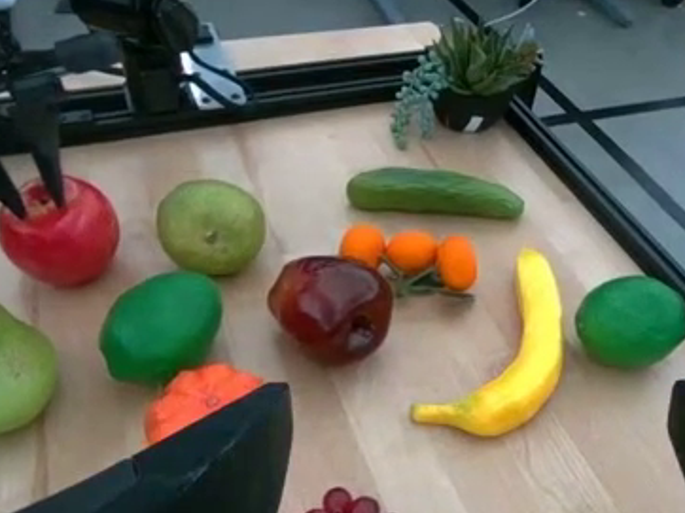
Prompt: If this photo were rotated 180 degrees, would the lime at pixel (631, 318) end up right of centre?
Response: no

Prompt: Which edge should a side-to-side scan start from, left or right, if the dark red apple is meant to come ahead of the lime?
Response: left

